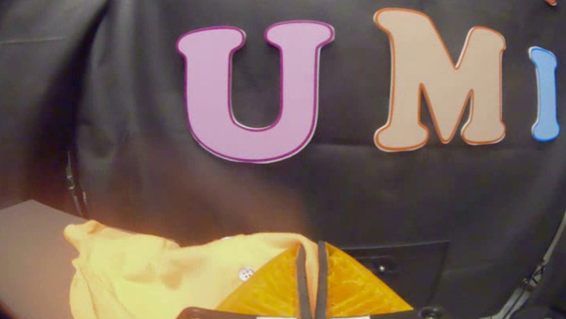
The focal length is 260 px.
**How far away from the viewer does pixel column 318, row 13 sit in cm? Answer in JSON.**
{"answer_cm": 39.6}

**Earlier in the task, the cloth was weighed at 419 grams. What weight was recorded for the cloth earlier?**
419 grams

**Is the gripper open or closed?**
Closed or nearly closed

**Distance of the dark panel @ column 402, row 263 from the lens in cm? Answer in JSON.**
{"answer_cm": 29.9}

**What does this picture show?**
Large colorful cut-out letters, including a purple U and a tan M, are on a black backdrop, with yellow cloth and orange gripper fingers at the bottom.

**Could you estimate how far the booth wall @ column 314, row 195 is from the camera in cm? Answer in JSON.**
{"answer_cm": 49.0}

